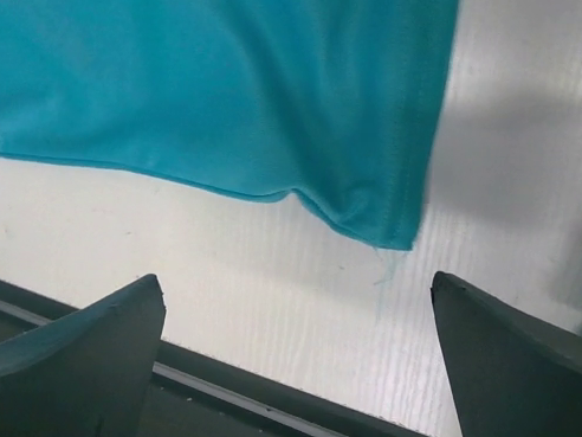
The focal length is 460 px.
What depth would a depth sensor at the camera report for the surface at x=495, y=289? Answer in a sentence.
I'd say 19.9 cm.
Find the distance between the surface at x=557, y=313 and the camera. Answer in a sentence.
The surface at x=557, y=313 sits about 19.1 cm away.
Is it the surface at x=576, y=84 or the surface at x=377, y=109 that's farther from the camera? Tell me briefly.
The surface at x=377, y=109, by depth.
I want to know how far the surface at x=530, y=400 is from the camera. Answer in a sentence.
The surface at x=530, y=400 sits about 8.4 cm away.
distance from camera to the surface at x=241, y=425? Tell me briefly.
Somewhere near 28.9 cm.
